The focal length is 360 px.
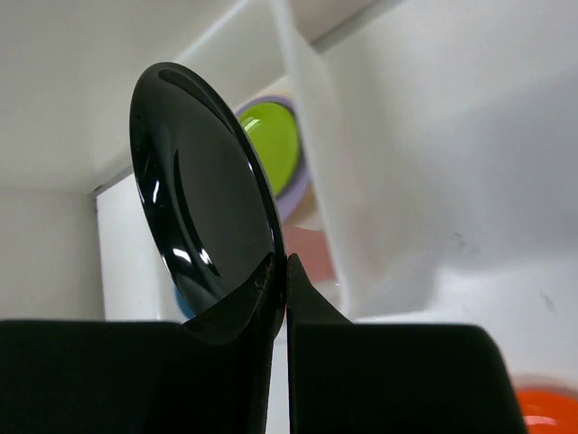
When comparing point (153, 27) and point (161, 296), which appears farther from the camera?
point (161, 296)

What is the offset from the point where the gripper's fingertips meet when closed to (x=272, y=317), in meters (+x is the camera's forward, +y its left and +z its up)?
(-0.053, 0.001, -0.009)

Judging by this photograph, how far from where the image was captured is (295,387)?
31mm

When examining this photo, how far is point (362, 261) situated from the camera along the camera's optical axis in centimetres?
43.2

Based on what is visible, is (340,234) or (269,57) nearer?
(340,234)

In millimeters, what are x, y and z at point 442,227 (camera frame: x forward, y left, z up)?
(382, -157, -14)

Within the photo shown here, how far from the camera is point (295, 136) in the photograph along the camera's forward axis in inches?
18.72

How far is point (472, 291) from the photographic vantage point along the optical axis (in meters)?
0.360

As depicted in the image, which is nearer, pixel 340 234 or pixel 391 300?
pixel 340 234

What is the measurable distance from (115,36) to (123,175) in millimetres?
433

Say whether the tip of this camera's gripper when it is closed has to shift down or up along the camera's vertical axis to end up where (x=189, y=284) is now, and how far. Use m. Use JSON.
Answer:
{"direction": "down", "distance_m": 0.024}

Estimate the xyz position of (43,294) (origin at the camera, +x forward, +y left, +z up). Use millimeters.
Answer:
(798, 577, -182)

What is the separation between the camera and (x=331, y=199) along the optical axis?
34.6cm

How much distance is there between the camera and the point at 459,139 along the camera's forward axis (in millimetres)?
375

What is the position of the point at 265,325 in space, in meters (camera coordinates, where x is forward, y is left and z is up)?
(0.091, 0.008, -0.029)

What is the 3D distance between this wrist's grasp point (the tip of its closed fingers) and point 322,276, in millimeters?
321

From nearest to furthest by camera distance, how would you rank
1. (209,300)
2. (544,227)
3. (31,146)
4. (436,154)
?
(209,300)
(544,227)
(436,154)
(31,146)

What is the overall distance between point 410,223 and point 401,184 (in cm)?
4.6

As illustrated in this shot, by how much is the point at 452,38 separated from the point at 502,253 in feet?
0.774

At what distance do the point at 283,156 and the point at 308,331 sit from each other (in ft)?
1.528

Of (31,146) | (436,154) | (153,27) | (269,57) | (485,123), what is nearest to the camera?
(485,123)

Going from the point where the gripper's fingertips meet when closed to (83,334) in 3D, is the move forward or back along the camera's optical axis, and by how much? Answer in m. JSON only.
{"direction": "back", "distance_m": 0.116}

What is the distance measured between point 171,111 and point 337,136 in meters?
0.297

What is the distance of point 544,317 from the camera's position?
1.059 feet

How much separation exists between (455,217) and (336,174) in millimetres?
135

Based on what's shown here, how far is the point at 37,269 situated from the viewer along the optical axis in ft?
2.628

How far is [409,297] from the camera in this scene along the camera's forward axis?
0.399 metres
